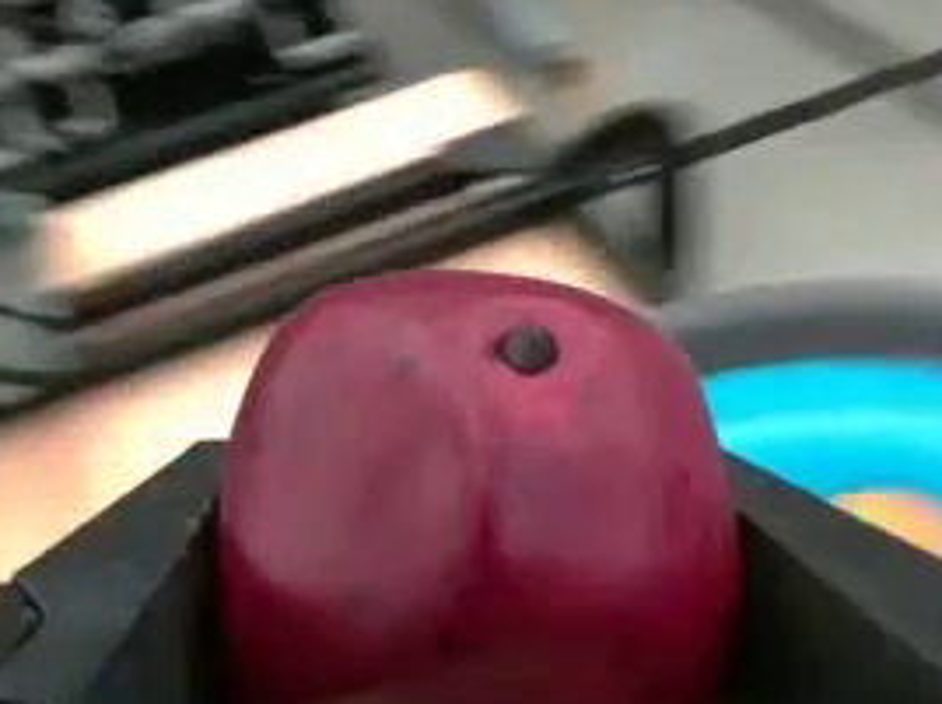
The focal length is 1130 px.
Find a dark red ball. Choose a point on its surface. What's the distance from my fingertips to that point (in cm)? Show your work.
Where the fingertips would meet: at (441, 480), depth: about 10.9 cm
Dark red ball: at (478, 523), depth: about 7.9 cm
Ahead = object depth - fingertip depth = 7.9 - 10.9 = -3.0 cm
Right of the fingertips: about 0.0 cm
Down from the fingertips: about -0.2 cm
Straight-line distance = sqrt(ahead^2 + right^2 + down^2) = sqrt((-3.0)^2 + 0.0^2 + (-0.2)^2) = 3.0 cm
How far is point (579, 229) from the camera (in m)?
0.613
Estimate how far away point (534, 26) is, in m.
2.388
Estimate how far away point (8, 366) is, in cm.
59.5
